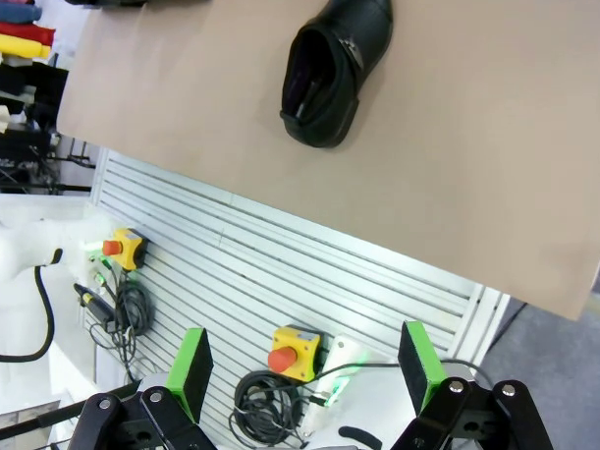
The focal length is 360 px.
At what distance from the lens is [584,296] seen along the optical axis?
31.5cm

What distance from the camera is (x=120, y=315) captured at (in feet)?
2.677

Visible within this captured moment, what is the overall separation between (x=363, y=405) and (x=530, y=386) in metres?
0.995

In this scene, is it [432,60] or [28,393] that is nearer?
[432,60]

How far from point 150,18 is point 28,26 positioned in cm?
130.4

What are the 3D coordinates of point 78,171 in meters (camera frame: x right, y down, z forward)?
(-1.622, -0.398, 2.258)

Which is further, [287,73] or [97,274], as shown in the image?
[97,274]

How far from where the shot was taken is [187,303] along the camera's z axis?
2.513 feet

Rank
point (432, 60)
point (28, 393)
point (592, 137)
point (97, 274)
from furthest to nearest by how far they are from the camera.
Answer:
point (28, 393)
point (97, 274)
point (432, 60)
point (592, 137)

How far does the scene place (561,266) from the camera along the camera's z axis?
0.330 meters

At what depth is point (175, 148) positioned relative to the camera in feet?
1.918

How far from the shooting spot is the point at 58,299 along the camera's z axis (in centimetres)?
161.1

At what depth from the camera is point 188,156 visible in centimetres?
57.0

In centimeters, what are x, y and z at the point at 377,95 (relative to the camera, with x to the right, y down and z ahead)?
(9.8, -16.3, 42.5)

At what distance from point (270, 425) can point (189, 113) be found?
60.2cm

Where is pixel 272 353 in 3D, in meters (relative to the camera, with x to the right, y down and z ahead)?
(-0.044, 0.205, 0.549)

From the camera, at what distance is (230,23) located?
0.530 m

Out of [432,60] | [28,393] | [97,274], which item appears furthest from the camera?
[28,393]

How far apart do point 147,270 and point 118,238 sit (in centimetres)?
10.9

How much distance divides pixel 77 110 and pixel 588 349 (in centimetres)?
176.7

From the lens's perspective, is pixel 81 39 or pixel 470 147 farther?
pixel 81 39

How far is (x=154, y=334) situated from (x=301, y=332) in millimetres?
440

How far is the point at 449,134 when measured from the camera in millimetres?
388
